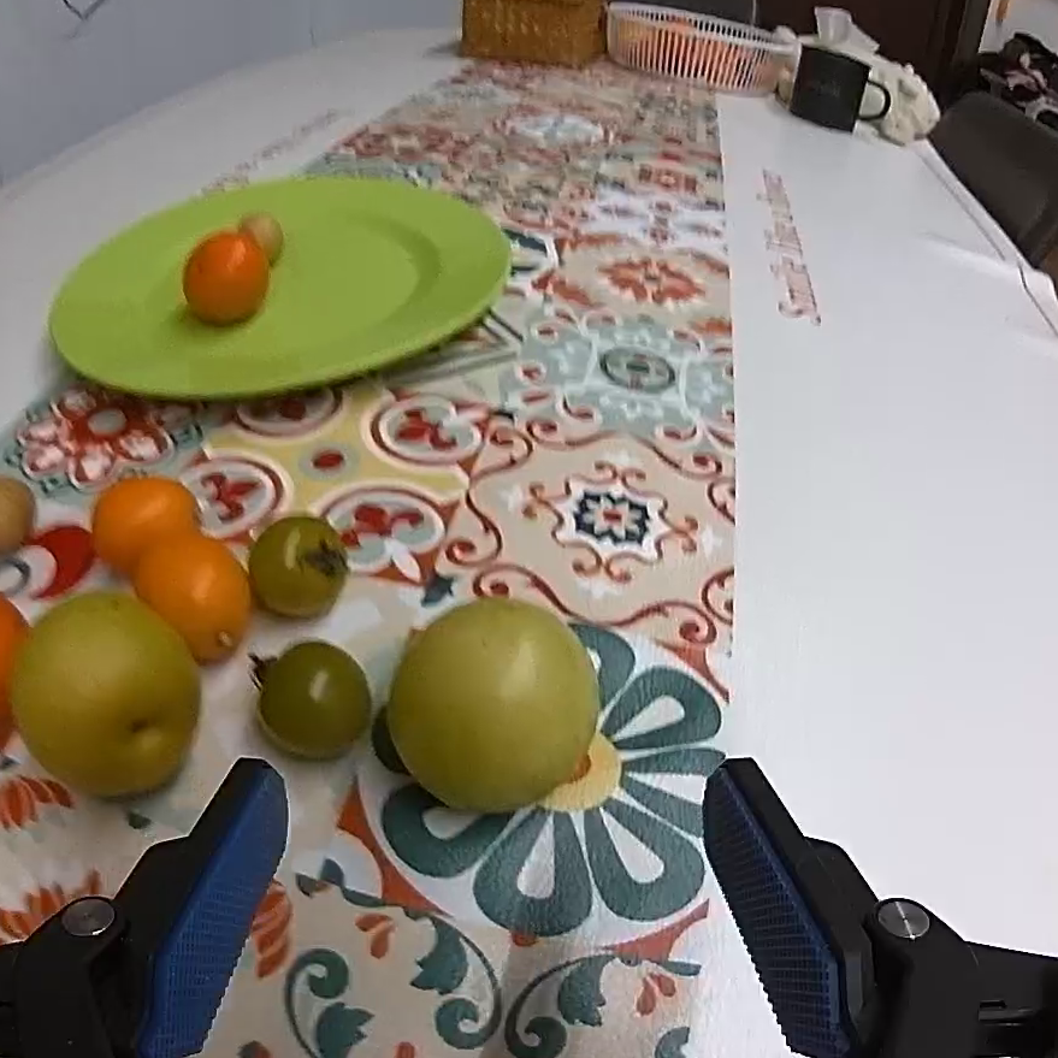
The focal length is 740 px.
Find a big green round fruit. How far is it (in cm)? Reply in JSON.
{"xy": [494, 692], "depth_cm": 15.4}
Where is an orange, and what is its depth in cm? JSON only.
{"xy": [193, 583], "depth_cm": 18.2}
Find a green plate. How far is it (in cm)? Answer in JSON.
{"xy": [386, 269], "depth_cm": 33.7}
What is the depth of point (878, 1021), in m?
0.062
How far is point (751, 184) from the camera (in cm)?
49.7
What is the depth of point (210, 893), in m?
0.083
